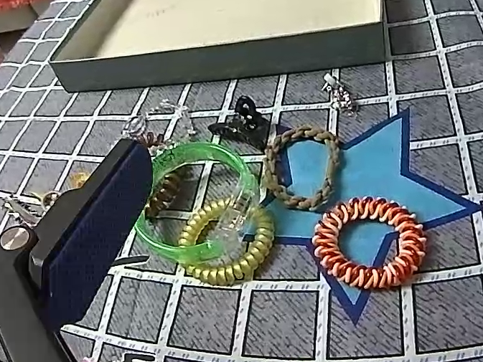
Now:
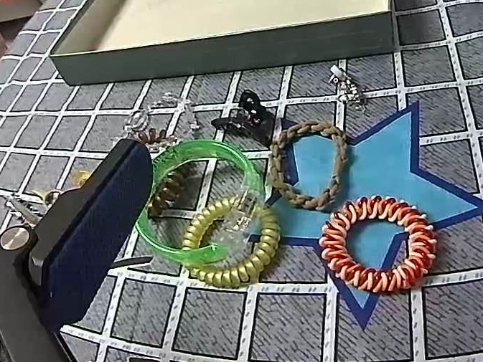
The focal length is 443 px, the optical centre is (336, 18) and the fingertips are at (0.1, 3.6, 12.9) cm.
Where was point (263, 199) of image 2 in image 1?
[258, 200]
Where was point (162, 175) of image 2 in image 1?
[159, 177]
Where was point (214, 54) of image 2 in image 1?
[210, 62]
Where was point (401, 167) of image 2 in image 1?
[392, 170]
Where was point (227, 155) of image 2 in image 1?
[224, 157]
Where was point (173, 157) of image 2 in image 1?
[170, 159]
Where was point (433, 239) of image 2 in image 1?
[423, 237]
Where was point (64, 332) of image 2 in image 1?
[63, 331]
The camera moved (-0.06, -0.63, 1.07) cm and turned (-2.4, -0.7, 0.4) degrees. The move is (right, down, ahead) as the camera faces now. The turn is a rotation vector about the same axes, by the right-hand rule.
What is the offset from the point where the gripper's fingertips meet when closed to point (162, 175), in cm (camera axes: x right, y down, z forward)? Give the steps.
In image 1: (159, 177)
Lens distortion: large, but it mostly cancels out here
Without the rotation = (159, 177) rotated by (2.4, 0.7, -0.4) degrees = (169, 157)
Shift in y = 157 - 175 = -18 px
Pixels from centre = 157 - 18 = 139 px
Depth = (focal length × move down - pixels from centre × move ahead) / shift = (443 × (-0.63) - 139 × 1.07) / (-18) = (-279.09 - 148.73) / (-18) = -427.82 / (-18) = 23.8 cm
Right of the camera ≈ -10.4 cm
Down from the camera ≈ 9.4 cm
Offset = (right, down, depth) - fingertips = (-10.4, 9.4, 23.8) - (0.1, 3.6, 12.9) = (-10.5, 5.8, 10.9) cm
Is that point where the fingertips would close? no
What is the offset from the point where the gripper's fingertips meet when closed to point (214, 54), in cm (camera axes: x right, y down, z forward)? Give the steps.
In image 1: (210, 62)
Lens distortion: small
Without the rotation = (210, 62) rotated by (2.4, 0.7, -0.4) degrees = (216, 44)
Shift in y = 44 - 54 = -10 px
Pixels from centre = 44 - 18 = 26 px
Depth = (focal length × move down - pixels from centre × move ahead) / shift = (443 × (-0.63) - 26 × 1.07) / (-10) = (-279.09 - 27.82) / (-10) = -306.91 / (-10) = 30.7 cm
Right of the camera ≈ -8.7 cm
Down from the camera ≈ 2.6 cm
Offset = (right, down, depth) - fingertips = (-8.7, 2.6, 30.7) - (0.1, 3.6, 12.9) = (-8.8, -1.0, 17.8) cm
Is that point where the fingertips would close? no
